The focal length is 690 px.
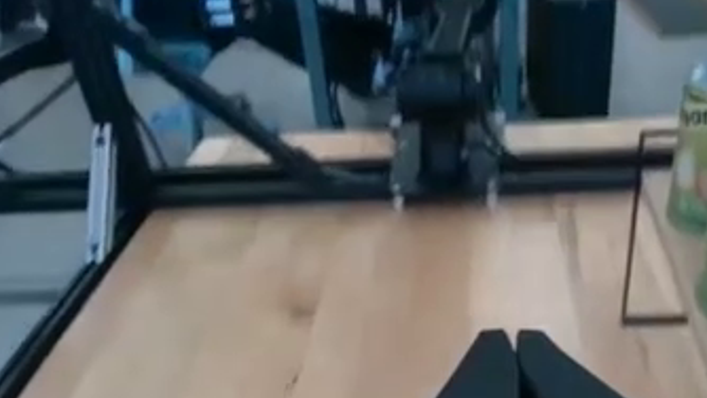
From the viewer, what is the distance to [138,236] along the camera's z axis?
0.808 metres

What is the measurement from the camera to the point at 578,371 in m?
0.083

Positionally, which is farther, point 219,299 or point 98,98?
point 98,98

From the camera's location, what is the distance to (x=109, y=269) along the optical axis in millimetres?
767

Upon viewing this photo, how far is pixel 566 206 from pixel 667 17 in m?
3.569

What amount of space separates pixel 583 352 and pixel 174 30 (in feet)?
7.056

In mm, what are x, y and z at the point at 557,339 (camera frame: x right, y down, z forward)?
(175, 120, 562)

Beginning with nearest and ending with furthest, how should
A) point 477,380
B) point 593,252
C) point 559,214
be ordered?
point 477,380
point 593,252
point 559,214

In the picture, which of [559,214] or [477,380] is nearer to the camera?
[477,380]

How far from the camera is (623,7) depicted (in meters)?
4.016

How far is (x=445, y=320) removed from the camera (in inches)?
23.82

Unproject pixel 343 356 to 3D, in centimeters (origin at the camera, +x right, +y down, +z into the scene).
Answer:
(-0.7, 13.6, 58.6)

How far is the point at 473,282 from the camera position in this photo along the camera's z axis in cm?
64.9

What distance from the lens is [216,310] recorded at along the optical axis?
66.9 centimetres

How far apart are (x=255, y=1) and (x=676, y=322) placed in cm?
182.1

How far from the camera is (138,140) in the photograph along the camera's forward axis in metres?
0.830

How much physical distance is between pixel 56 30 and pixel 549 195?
1.790 feet

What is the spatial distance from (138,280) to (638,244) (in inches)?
20.18

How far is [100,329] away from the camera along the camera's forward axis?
2.193 feet

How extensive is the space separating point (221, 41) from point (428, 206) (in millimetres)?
1772

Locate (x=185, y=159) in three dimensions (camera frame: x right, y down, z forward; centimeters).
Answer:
(-21.5, -4.9, 94.2)

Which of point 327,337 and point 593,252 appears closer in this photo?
point 327,337

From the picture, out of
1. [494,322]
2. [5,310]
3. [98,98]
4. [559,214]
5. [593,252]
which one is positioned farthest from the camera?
[5,310]
